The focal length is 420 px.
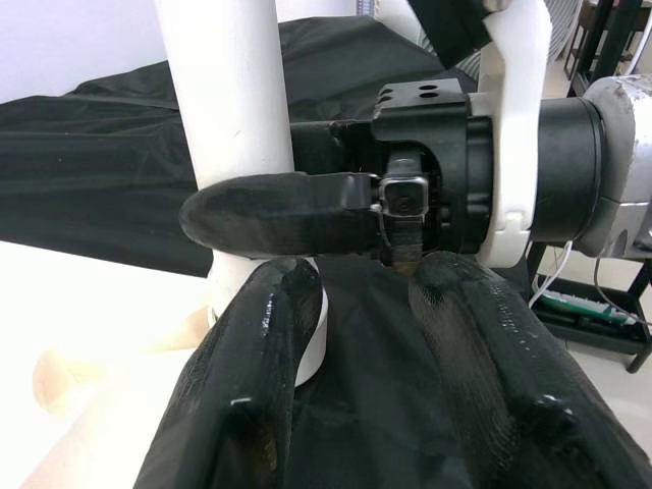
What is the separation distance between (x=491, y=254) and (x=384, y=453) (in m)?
0.098

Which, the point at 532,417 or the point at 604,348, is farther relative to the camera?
the point at 604,348

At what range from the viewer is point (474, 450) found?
6.6cm

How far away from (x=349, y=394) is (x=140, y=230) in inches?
8.23

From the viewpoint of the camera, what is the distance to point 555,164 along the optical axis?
113mm

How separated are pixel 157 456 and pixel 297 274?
4.3cm

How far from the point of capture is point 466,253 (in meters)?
0.124

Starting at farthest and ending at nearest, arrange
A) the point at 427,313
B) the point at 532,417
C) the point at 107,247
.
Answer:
the point at 107,247 → the point at 427,313 → the point at 532,417

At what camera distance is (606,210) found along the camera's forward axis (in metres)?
0.115

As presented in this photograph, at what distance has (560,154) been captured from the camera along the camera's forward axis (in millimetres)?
113

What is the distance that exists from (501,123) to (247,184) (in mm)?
70

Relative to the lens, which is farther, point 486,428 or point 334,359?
point 334,359

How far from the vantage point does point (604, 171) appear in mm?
114

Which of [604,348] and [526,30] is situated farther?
[604,348]

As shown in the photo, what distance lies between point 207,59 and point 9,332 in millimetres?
183

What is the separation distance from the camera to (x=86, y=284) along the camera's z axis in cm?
24.2

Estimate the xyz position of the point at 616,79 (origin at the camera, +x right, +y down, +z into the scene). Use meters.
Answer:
(0.078, -0.046, 0.113)

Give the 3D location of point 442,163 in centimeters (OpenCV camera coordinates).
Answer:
(3.0, -2.2, 11.2)

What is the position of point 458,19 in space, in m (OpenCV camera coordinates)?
(0.031, -0.054, 0.099)

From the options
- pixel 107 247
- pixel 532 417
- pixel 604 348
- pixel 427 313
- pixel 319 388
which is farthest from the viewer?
pixel 604 348

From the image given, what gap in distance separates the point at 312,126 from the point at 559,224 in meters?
0.085

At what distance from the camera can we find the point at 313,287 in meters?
0.094

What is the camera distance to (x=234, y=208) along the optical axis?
116 mm
